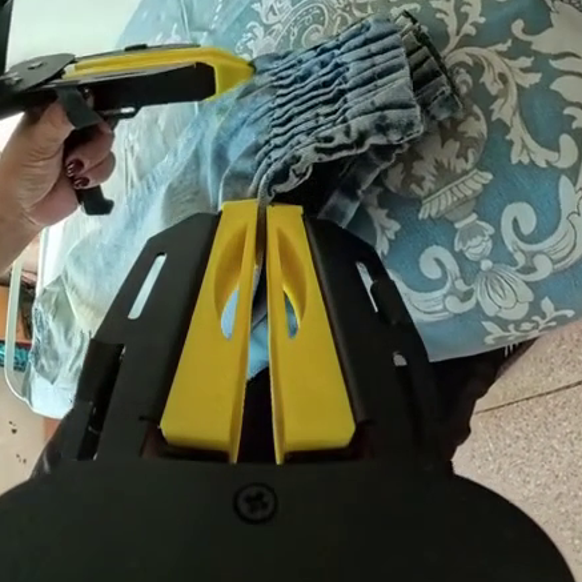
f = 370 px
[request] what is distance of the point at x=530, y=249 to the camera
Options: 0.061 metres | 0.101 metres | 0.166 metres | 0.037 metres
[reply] 0.166 metres
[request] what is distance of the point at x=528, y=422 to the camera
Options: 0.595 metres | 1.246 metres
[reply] 0.595 metres
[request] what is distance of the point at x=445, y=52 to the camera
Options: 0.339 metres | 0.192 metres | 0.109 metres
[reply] 0.192 metres
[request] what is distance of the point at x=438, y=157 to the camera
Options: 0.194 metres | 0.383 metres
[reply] 0.194 metres
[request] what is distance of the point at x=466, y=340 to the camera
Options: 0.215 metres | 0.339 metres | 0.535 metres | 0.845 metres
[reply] 0.215 metres
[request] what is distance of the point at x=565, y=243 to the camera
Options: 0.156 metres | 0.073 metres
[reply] 0.156 metres
